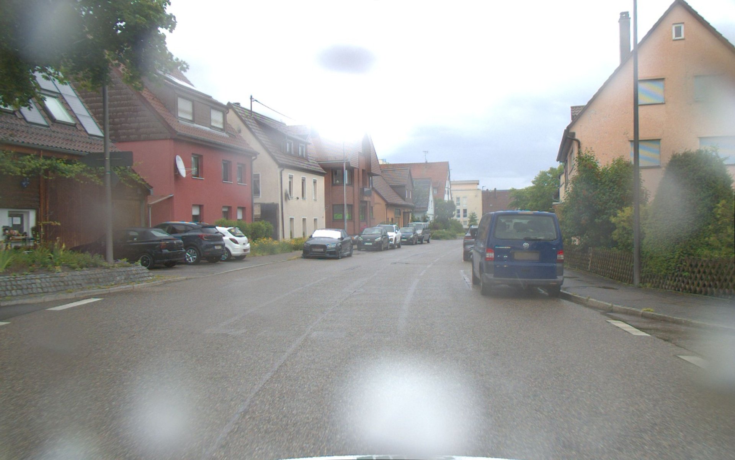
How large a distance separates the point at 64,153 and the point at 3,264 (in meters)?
10.2

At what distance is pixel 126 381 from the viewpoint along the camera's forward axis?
6.21 m

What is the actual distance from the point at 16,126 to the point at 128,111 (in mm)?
8862

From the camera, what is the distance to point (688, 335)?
9520 millimetres

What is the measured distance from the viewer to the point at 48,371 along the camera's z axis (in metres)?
6.61

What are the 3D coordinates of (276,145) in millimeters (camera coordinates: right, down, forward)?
(-6681, -5285, 42679)

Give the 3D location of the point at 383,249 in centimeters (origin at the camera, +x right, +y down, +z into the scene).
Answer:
(65, 144, 4028)

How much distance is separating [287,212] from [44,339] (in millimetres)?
32831

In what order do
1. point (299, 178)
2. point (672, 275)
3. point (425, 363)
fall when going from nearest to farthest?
1. point (425, 363)
2. point (672, 275)
3. point (299, 178)

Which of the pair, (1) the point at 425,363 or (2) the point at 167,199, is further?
(2) the point at 167,199

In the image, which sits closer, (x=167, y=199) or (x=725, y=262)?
(x=725, y=262)

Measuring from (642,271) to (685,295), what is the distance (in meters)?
2.41

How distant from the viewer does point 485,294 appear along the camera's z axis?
48.6 ft

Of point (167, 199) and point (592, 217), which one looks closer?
point (592, 217)

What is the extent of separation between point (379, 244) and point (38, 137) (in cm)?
2257

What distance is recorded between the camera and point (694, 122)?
26.8m

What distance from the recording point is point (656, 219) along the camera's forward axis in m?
14.5

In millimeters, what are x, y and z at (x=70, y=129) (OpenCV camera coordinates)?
(-11299, -3439, 23064)

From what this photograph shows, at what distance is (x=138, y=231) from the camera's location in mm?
21366

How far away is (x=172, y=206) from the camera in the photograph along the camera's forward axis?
28.6 meters

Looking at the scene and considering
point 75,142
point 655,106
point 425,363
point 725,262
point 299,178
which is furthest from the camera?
point 299,178

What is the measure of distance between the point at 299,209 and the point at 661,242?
3134 cm

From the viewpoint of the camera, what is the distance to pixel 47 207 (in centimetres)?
2096
